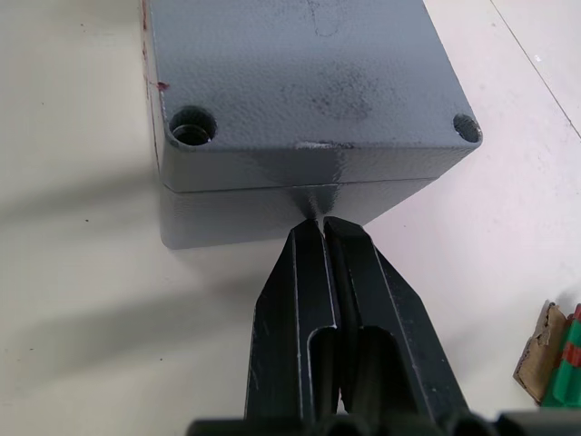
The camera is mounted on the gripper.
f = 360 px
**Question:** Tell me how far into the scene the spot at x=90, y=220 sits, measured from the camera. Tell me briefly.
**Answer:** 105 mm, roughly.

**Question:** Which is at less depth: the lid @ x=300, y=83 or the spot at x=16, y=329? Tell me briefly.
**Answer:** Should be the lid @ x=300, y=83.

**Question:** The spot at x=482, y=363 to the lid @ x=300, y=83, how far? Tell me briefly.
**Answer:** 126 mm or so.

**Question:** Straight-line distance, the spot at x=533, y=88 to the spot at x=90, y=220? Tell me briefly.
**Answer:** approx 248 mm

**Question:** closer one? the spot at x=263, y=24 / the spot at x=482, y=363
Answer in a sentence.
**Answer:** The spot at x=263, y=24 is in front.

